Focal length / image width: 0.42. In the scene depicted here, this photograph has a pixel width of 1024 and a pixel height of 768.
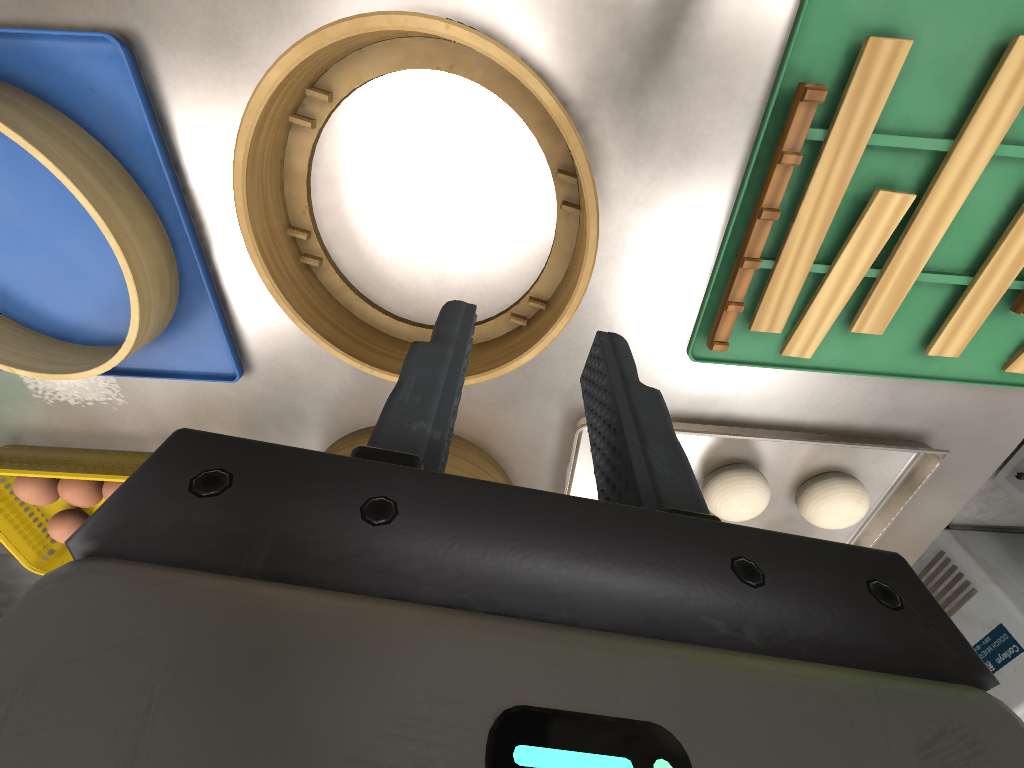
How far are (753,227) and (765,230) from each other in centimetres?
1.0

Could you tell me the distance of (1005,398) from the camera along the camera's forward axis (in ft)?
1.581

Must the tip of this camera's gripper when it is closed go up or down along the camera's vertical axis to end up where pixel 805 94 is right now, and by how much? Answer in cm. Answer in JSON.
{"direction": "up", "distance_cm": 18.5}

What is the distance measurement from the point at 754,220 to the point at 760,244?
21 millimetres

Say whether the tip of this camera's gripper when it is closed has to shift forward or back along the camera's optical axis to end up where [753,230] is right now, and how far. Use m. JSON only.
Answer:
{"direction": "forward", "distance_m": 0.221}

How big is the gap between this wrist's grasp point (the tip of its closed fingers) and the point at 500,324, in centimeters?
29.7

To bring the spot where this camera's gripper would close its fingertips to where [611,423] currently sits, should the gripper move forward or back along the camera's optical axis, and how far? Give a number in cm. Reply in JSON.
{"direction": "back", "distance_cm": 3.6}

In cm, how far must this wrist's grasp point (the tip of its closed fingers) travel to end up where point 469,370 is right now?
27.2

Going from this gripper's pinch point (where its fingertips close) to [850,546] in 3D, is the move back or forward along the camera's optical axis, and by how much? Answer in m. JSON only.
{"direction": "back", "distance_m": 0.080}

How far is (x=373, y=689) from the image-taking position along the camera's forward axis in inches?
1.66

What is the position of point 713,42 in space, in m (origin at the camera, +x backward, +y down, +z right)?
(-0.325, -0.241, 0.142)

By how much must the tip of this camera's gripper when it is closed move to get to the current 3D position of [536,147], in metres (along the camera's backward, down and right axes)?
(-0.215, -0.175, 0.013)

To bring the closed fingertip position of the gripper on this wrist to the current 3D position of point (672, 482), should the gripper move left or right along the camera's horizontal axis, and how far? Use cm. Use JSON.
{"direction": "right", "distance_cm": 2.6}

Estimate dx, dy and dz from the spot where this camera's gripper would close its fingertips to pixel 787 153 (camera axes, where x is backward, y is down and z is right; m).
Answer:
(-0.185, -0.155, 0.196)

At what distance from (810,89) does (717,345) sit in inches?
7.91

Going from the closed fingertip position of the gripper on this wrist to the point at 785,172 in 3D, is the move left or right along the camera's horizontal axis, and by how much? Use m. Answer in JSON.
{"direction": "right", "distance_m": 0.201}

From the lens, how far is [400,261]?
424 mm

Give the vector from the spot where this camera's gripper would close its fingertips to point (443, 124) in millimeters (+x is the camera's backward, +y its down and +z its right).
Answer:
(-208, -190, -60)

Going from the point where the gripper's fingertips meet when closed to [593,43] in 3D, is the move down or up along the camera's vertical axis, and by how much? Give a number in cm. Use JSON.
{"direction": "up", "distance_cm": 22.9}

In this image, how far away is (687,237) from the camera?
1.318 feet
